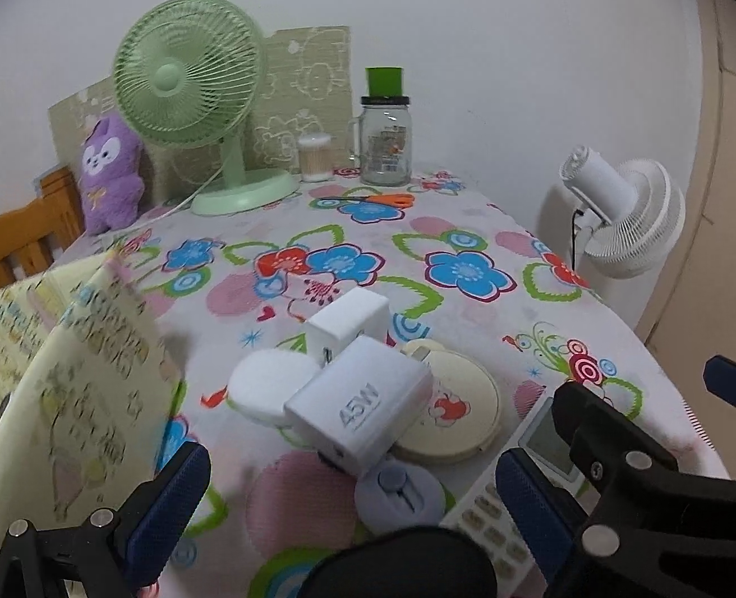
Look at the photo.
What's the depth of the cotton swab jar at pixel (314, 156) in this frame? Answer in a sentence. The cotton swab jar at pixel (314, 156) has a depth from the camera of 520 mm.
From the camera's point of view, how much farther is the white round case at pixel (269, 383) than point (387, 467)? Answer in a sentence. Compared with point (387, 467), the white round case at pixel (269, 383) is farther from the lens by 35 mm.
how far point (494, 511) from the white remote at pixel (482, 522)
Answer in a sentence. Going straight from point (494, 511) to the white remote at pixel (482, 522) covers 7 mm.
Compute the depth of the cream round disc at pixel (450, 409) in camera coordinates. Answer in a sentence. The distance from the camera to the cream round disc at pixel (450, 409) comes out to 169 mm.
What distance separates the white remote at pixel (482, 522) from the camera? Answer in a sentence. From the viewpoint of this photo, the white remote at pixel (482, 522) is 109 mm away.
Is the smaller white plug at pixel (347, 325) nearer the camera than the purple plush at pixel (111, 171), or is it the reverse? Answer in a sentence. Of the smaller white plug at pixel (347, 325) and the purple plush at pixel (111, 171), the lower depth value goes to the smaller white plug.
